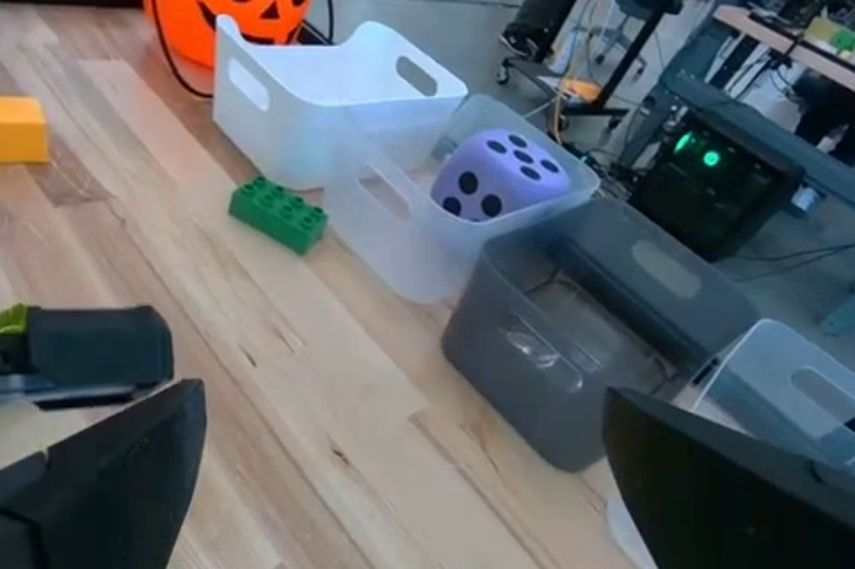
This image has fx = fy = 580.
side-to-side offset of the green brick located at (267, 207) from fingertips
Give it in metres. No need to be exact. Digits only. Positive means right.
-0.07
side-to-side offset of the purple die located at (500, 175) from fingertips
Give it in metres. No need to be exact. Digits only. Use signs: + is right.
0.10
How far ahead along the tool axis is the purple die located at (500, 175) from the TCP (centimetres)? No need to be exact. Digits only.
33
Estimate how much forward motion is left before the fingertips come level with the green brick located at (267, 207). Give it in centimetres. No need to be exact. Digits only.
31
